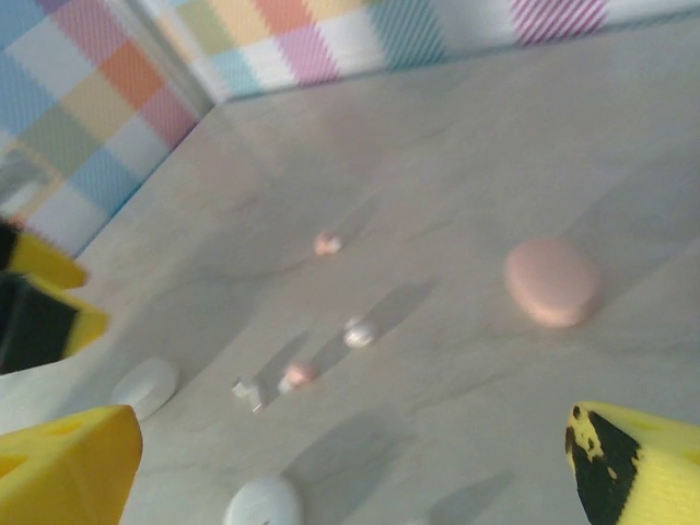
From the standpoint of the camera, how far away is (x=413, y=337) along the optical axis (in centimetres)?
30.1

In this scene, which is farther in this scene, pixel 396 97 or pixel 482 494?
pixel 396 97

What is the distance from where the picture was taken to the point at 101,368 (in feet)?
1.491

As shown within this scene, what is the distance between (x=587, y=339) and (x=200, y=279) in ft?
1.224

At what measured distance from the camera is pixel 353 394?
0.296 metres

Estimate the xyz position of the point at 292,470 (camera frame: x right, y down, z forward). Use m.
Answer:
(-0.034, 0.136, 0.281)

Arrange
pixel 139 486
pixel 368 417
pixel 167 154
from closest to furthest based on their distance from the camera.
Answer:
1. pixel 368 417
2. pixel 139 486
3. pixel 167 154

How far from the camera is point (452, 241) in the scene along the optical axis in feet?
1.115

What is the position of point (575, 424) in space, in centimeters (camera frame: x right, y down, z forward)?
(4.9, 3.4, 9.0)

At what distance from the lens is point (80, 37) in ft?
2.264

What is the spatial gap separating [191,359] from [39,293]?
15.7 centimetres

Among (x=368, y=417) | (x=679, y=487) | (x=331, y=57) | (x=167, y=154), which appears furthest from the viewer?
(x=167, y=154)

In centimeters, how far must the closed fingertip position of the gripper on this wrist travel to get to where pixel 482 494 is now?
17.1

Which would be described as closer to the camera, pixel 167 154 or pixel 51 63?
pixel 51 63

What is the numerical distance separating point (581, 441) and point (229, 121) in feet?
2.439

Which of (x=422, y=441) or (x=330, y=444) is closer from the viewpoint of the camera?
(x=422, y=441)

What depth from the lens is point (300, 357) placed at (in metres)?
0.338

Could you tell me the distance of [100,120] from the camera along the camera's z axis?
0.725 metres

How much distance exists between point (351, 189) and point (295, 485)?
280mm

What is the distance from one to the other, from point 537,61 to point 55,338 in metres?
0.489

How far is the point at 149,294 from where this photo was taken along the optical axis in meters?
0.500

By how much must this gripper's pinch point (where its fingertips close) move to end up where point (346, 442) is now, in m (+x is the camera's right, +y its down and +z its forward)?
(-0.001, 0.080, 0.183)

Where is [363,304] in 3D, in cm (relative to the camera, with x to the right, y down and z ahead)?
(1.5, 3.2, 34.1)

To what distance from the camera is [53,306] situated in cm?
26.7

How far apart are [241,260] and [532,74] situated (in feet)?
1.157

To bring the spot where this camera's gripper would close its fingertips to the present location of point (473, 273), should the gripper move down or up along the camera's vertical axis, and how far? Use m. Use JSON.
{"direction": "up", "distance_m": 0.028}

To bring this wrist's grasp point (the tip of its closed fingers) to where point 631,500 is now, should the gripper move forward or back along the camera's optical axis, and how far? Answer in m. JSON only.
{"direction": "back", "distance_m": 0.020}
